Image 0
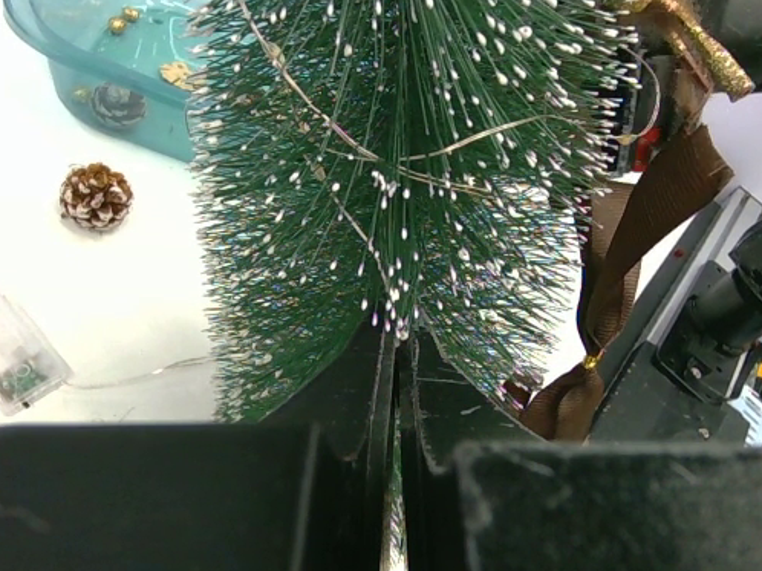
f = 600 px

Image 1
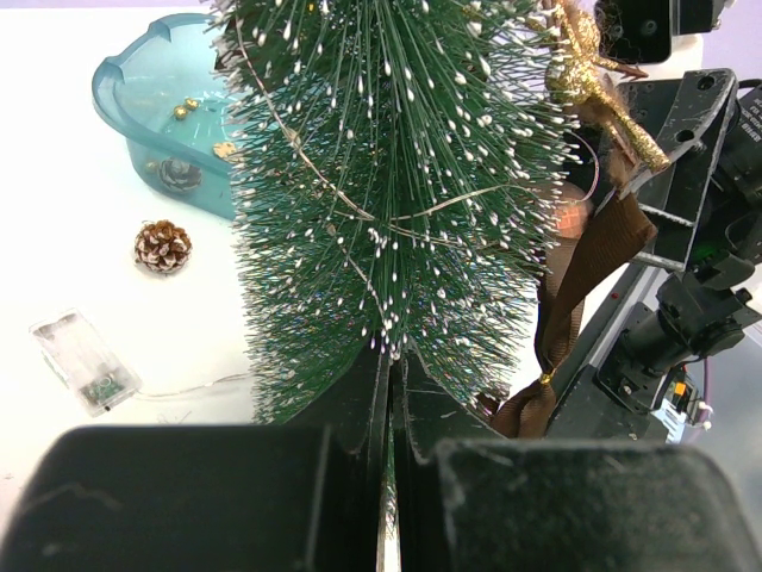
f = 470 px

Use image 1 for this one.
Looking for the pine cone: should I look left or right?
left
